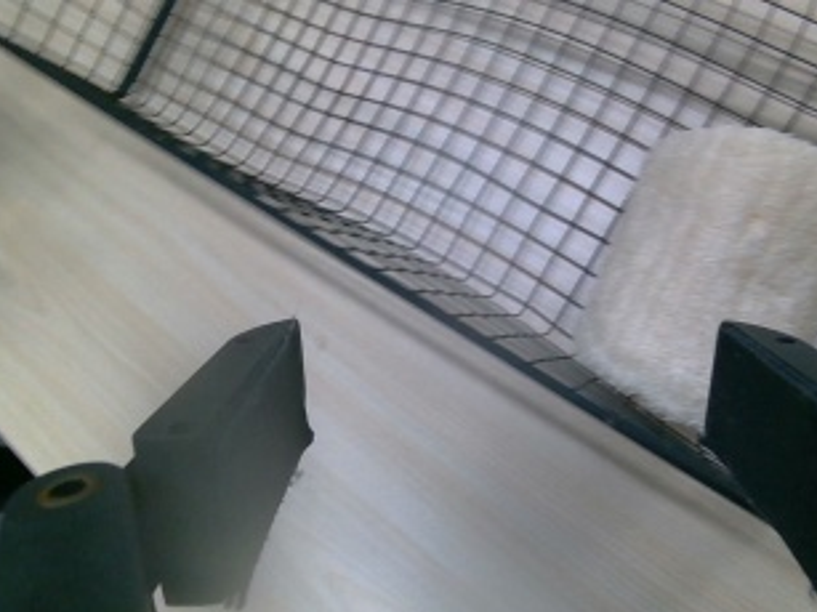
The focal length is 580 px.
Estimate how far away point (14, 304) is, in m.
0.327
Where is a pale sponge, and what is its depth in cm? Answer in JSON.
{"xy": [754, 216], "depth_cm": 14.6}
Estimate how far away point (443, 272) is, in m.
0.240
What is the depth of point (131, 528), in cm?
5.5
